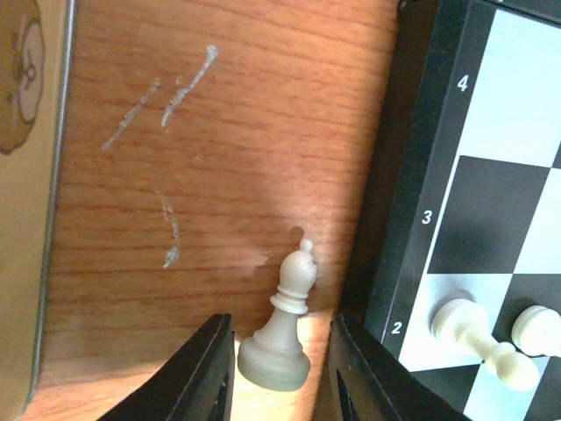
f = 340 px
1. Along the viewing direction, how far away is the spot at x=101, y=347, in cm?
9 cm
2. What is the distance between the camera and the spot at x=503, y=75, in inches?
3 in
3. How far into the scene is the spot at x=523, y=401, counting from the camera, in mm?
122 mm
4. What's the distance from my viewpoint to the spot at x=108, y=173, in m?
0.08 m
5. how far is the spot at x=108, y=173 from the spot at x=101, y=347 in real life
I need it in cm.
5 cm
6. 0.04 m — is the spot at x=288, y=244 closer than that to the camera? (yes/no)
no
